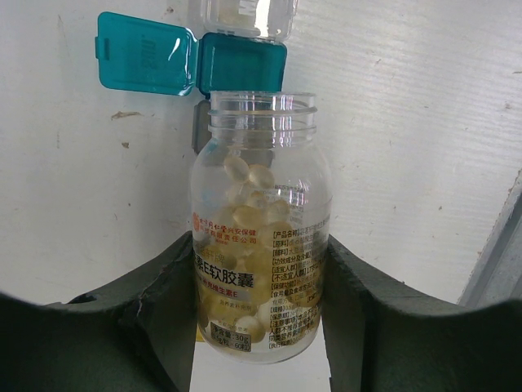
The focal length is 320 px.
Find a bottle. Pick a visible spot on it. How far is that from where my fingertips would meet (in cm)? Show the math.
Where the fingertips would meet: pixel (261, 238), depth ≈ 14.9 cm
Bottle: pixel (262, 187), depth ≈ 9.7 cm
Forward = object depth - fingertip depth = 9.7 - 14.9 = -5.2 cm
Right of the fingertips ≈ 0.0 cm
Down from the fingertips ≈ -2.2 cm
Distance = sqrt(forward^2 + right^2 + down^2) = sqrt((-5.2)^2 + 0.0^2 + (-2.2)^2) = 5.6 cm
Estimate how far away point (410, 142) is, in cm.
18.2
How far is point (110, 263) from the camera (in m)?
0.20
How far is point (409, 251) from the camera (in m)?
0.21
